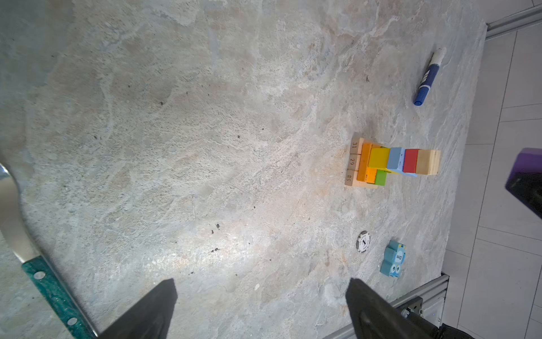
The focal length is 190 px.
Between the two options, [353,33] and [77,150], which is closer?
[77,150]

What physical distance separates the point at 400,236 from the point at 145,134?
0.54 meters

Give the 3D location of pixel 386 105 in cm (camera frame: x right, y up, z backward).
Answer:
(23.4, 13.1, -35.3)

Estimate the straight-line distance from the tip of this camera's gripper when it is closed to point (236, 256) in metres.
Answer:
0.15

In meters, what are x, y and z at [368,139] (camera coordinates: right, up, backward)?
(0.176, 0.064, -0.312)

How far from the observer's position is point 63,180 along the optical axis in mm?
151

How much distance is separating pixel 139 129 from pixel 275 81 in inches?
6.22

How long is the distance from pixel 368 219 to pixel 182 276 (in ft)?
1.11

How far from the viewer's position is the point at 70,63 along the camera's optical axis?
145mm

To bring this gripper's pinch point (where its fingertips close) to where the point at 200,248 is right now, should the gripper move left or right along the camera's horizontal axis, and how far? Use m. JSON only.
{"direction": "left", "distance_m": 0.067}

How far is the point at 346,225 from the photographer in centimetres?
33.9

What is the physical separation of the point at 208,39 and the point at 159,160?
0.401 ft

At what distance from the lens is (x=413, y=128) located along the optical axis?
0.41 meters

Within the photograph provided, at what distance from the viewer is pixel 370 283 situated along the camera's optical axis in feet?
1.33

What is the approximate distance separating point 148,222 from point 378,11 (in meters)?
0.44

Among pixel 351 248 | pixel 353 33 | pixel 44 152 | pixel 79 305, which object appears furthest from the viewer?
pixel 351 248

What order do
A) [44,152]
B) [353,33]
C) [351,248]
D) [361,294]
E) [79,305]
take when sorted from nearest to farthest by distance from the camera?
[361,294]
[44,152]
[79,305]
[353,33]
[351,248]

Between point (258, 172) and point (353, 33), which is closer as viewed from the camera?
point (258, 172)

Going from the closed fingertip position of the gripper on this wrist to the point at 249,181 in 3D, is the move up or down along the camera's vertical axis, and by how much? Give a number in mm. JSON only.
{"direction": "up", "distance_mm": 49}

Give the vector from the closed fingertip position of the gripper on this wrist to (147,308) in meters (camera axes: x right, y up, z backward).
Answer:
(-0.042, 0.006, 0.023)

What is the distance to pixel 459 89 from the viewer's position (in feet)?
1.65

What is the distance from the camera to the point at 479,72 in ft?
1.82

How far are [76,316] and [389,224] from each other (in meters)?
0.51

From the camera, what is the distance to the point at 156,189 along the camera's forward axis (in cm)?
18.4

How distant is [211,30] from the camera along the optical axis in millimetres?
190

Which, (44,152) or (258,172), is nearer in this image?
(44,152)

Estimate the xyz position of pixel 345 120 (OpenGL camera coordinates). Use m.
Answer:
(0.135, 0.090, -0.303)
